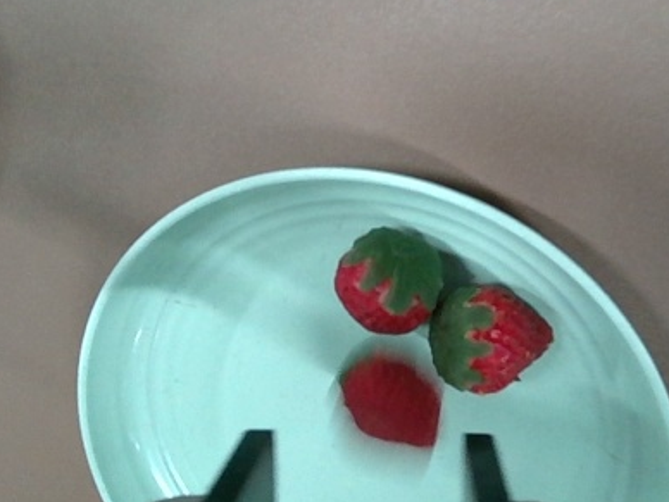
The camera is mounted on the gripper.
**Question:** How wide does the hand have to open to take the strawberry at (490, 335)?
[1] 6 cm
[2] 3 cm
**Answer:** 2

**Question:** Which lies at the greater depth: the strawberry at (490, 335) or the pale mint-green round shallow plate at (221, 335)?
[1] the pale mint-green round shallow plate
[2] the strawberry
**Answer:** 1

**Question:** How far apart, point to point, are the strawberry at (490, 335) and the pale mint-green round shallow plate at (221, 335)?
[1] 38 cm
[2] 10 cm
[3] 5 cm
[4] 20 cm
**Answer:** 2

